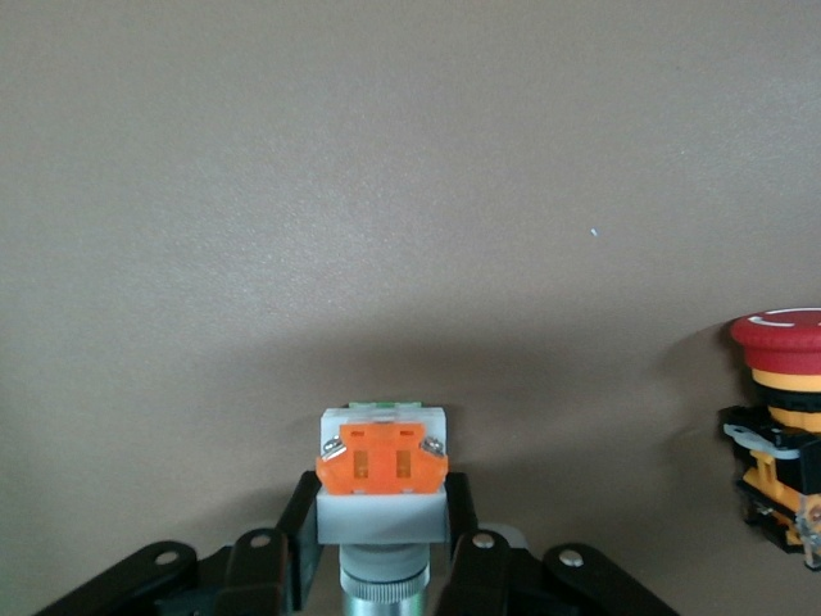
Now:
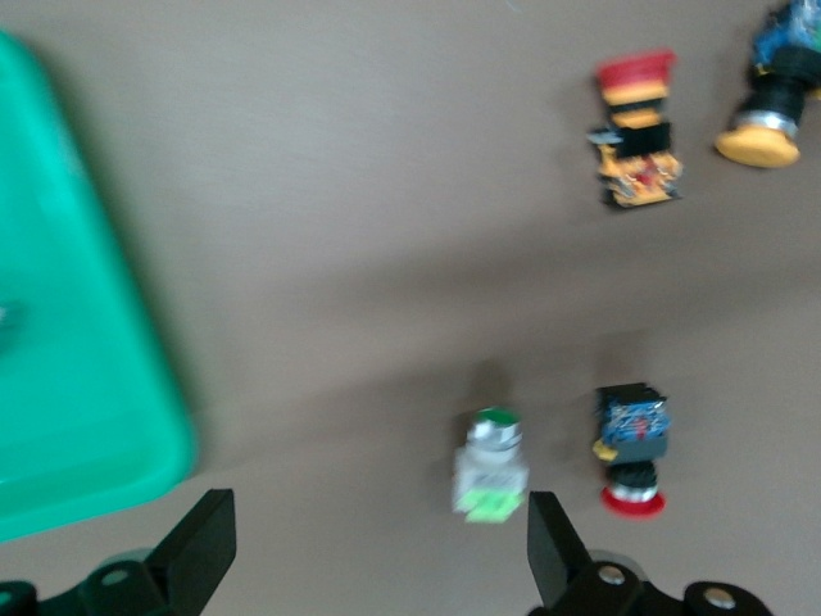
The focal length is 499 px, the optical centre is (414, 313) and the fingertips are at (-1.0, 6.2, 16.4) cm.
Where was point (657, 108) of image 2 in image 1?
out of view
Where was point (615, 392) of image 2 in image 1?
out of view
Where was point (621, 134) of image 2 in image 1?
[796, 444]
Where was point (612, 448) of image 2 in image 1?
out of view
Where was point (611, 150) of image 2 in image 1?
[772, 462]
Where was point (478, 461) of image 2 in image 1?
out of view
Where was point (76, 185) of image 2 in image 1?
out of view
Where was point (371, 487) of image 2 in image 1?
out of view
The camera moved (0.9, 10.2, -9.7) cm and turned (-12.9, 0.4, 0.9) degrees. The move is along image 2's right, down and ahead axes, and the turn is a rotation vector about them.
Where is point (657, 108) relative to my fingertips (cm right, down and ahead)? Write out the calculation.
In image 1: out of view, so can't triangulate
Estimated depth ≈ 25.7 cm
Right of the camera ≈ 12.7 cm
Down from the camera ≈ -10.7 cm
Offset = (right, down, depth) − fingertips = (12.7, -10.7, 25.7) − (-1.0, 6.2, 16.4) = (13.7, -16.9, 9.3) cm
If I closed now, would that point be between the fingertips? no
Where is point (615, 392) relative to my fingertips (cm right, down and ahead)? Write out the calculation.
In image 1: out of view, so can't triangulate
Estimated depth ≈ 31.2 cm
Right of the camera = (x − centre x) × depth / focal length = (615 − 414) × 31.2 / 499 = 12.6 cm
Down from the camera = (y − centre y) × depth / focal length = (392 − 313) × 31.2 / 499 = 4.9 cm
Offset = (right, down, depth) − fingertips = (12.6, 4.9, 31.2) − (-1.0, 6.2, 16.4) = (13.6, -1.3, 14.8) cm
If I closed now, would that point be between the fingertips? no
